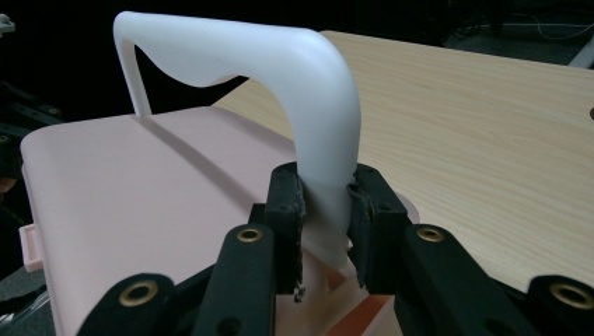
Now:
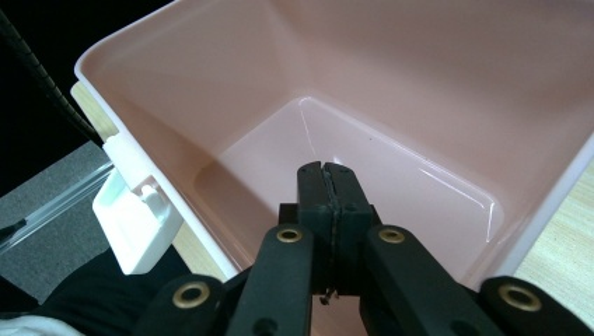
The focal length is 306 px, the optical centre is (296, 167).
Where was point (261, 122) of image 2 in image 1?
hidden
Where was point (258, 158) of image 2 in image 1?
hidden
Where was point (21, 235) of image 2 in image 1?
[41, 301]
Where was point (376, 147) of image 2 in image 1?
hidden
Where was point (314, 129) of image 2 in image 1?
hidden
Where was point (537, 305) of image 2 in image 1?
on the gripper
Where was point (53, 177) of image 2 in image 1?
hidden
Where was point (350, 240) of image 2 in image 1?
on the gripper
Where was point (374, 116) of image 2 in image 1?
hidden
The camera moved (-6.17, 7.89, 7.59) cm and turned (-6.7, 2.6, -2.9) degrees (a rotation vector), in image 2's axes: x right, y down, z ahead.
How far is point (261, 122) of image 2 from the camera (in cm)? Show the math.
Match in image 1: hidden, so can't triangulate
Depth by eye ≈ 28.9 cm
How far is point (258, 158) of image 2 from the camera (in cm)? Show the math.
Match in image 1: hidden, so can't triangulate
Depth by eye ≈ 26.4 cm
